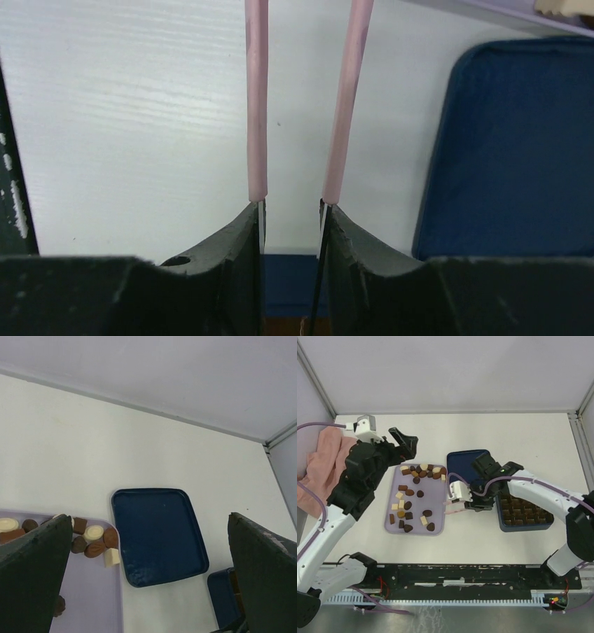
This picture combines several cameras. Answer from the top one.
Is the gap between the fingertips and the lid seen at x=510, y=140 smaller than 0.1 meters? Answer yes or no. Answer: No.
